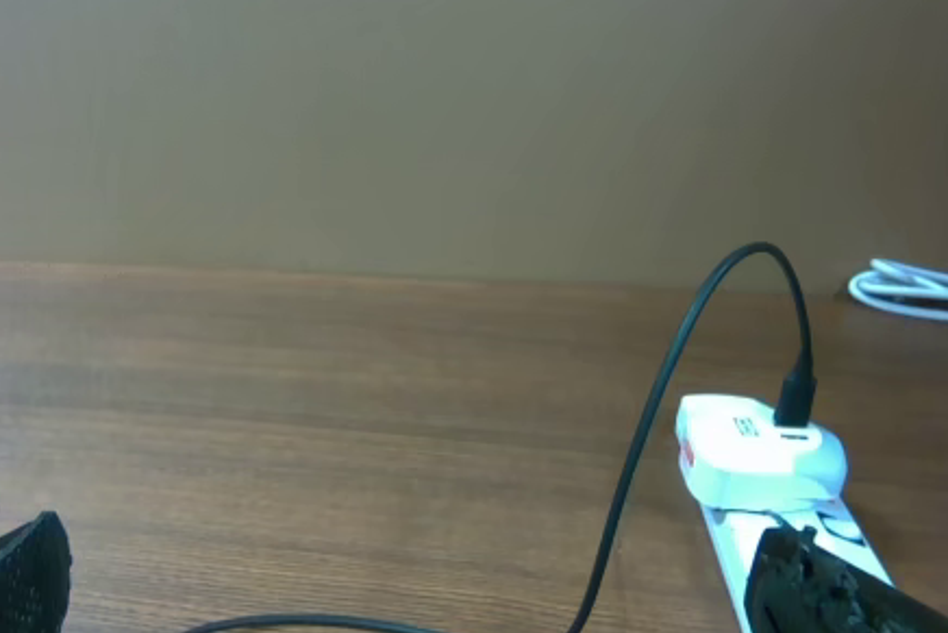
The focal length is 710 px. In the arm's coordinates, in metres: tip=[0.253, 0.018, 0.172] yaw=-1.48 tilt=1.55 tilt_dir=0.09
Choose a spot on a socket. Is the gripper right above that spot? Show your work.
Socket: at (766, 453)
Where the gripper would land: below the image
Error right in the image ≈ 0.164 m
Error up in the image ≈ 0.193 m
Image right, in the arm's axes = (cos(yaw), sin(yaw)) = (cos(-1.48), sin(-1.48)) = (0.091, -0.996)
Image up, in the arm's axes = (-sin(yaw), cos(yaw)) = (0.996, 0.091)
Move = error right × image right + error up × image up = 0.164 × (0.091, -0.996) + 0.193 × (0.996, 0.091) = (0.207, -0.146) m
Target = tip + move = (0.253, 0.018) + (0.207, -0.146) = (0.460, -0.128) m
Length of the move = √(0.207² + (-0.146)²) = 0.253 m
Lined up (within 0.02 m)? 0.253 ≥ 0.02, so no
